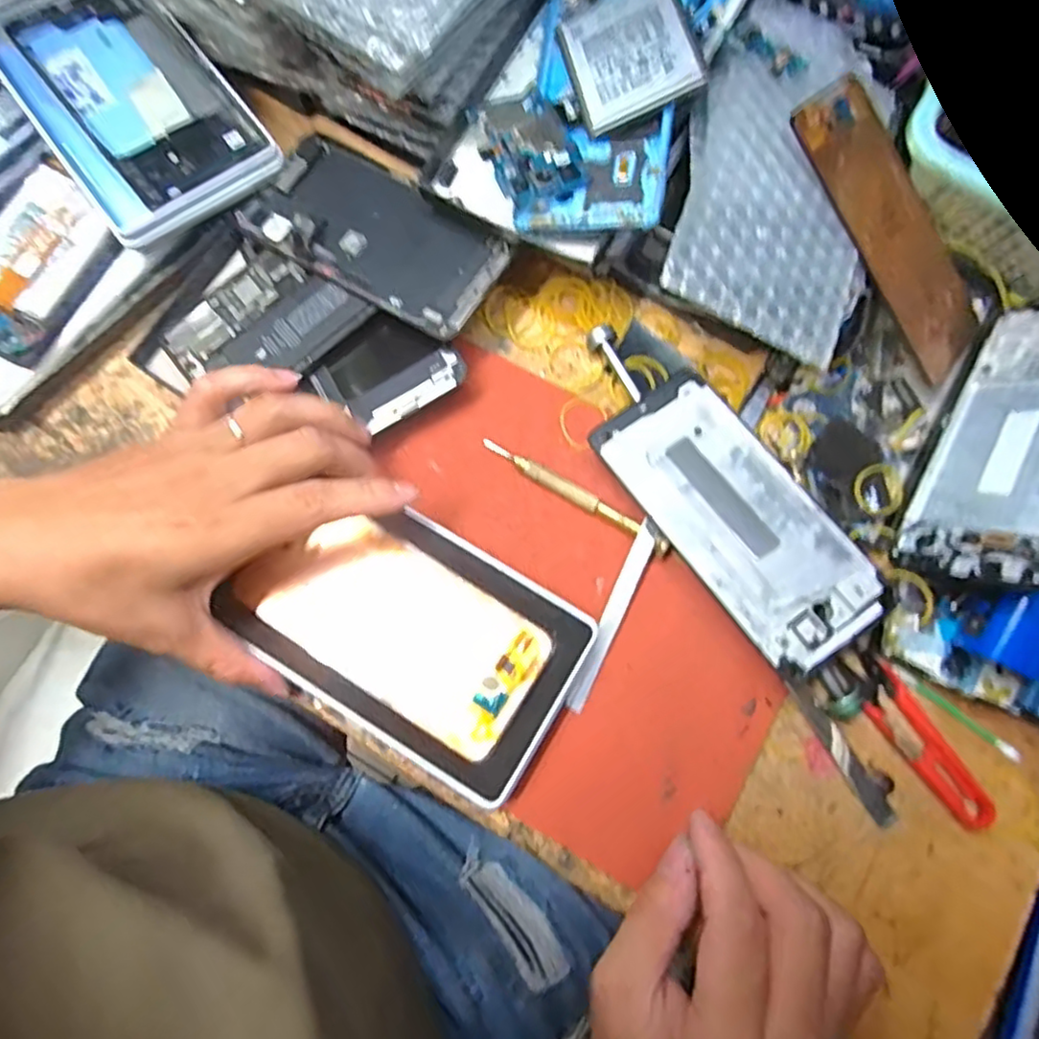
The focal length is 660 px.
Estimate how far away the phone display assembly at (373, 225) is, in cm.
35.9
